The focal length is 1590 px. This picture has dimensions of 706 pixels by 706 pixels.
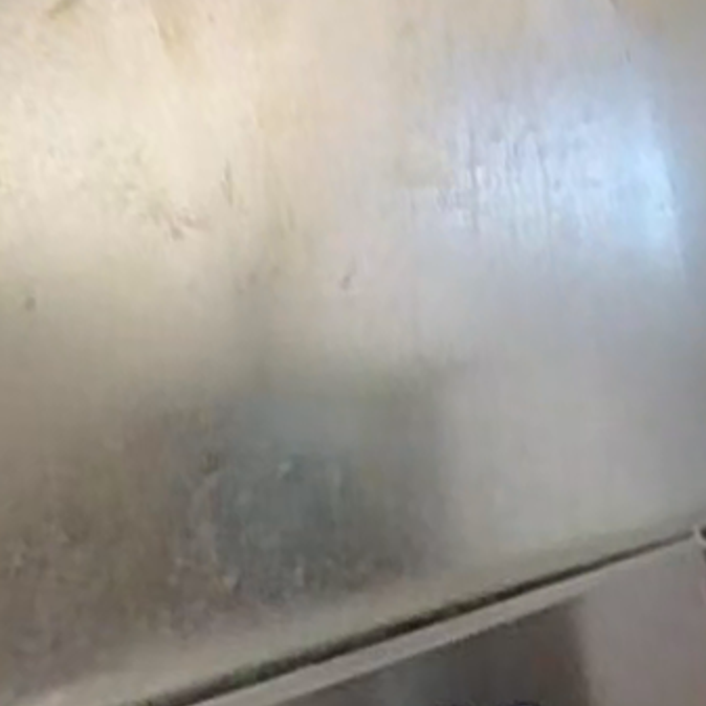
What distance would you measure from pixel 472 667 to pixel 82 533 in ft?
1.159

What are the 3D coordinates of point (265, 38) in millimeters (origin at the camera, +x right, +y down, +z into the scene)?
(-60, -217, 1131)

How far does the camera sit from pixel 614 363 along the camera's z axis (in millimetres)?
1635

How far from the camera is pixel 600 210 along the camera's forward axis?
1.452 m

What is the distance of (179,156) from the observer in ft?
3.504

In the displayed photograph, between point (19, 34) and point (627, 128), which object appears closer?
point (19, 34)

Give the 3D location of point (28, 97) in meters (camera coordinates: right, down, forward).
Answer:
(-0.191, -0.151, 0.976)

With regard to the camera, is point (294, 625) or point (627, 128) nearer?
point (294, 625)

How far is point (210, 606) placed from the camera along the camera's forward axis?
1028 millimetres

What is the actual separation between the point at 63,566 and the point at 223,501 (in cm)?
12.9

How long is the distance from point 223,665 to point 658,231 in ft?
2.308

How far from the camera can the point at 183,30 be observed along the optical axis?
42.43 inches

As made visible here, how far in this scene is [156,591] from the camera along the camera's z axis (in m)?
0.998

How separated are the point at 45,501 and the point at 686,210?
0.821 metres

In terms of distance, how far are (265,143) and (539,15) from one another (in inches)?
14.69

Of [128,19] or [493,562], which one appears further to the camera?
[493,562]

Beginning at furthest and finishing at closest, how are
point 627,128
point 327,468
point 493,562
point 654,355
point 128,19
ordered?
point 654,355, point 627,128, point 493,562, point 327,468, point 128,19

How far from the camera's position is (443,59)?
4.232ft

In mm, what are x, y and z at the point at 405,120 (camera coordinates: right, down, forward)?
(42, -181, 1257)

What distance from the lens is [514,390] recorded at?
1575 mm

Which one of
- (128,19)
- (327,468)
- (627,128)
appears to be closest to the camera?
(128,19)

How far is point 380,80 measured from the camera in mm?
1229

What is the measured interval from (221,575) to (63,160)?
278 mm
